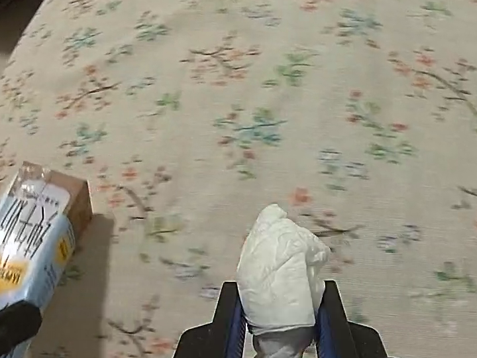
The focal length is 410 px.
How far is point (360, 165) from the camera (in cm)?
22.2
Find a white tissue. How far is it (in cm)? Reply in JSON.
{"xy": [283, 258], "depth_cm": 11.3}
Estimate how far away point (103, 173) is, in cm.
25.7
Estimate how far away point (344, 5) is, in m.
0.28
